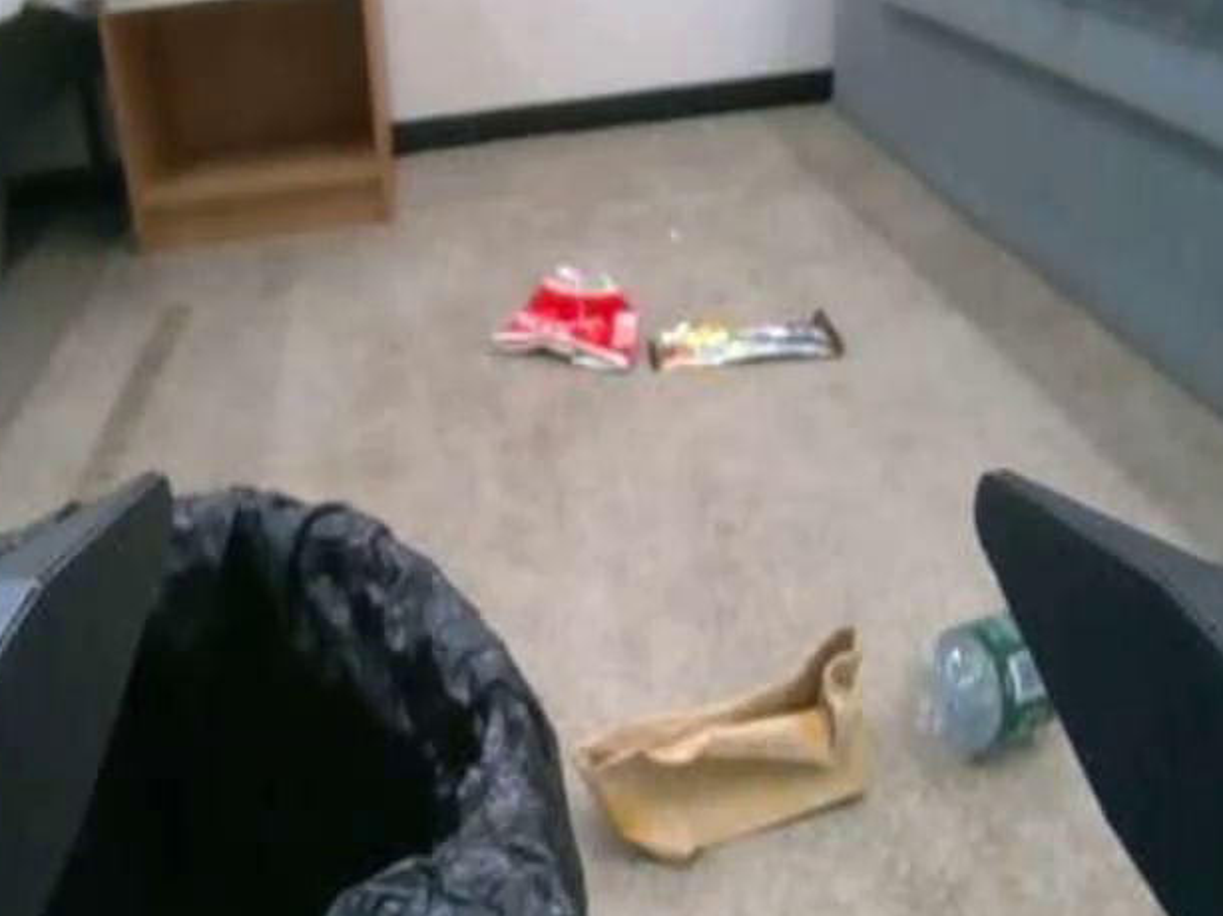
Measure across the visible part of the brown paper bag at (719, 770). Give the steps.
True size: about 16.4 cm
Opposite edges: (610, 819), (862, 708)
Size in the image = sqrt((862 - 610)^2 + (819 - 708)^2) = 275 px
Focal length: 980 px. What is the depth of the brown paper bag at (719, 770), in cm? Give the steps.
Distance = focal length * true size / size in the image = 980 * 16.4 / 275 = 58.4 cm
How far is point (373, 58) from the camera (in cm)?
145.2
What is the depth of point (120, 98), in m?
1.437
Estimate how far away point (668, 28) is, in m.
1.778
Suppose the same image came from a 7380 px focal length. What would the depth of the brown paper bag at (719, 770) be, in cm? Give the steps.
Distance = focal length * true size / size in the image = 7380 * 16.4 / 275 = 440.1 cm
